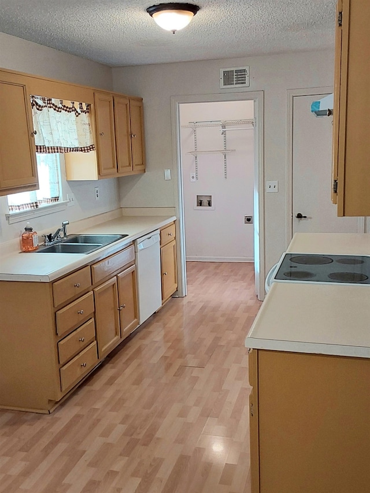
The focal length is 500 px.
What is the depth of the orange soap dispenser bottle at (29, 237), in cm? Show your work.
Opposite edges: (28, 223), (28, 252)
Actual span ≈ 21.1 cm
Span in the image = 252 - 223 = 29 px
Distance = focal length × actual span / span in the image = 500 × 21.1 / 29 = 363.8 cm
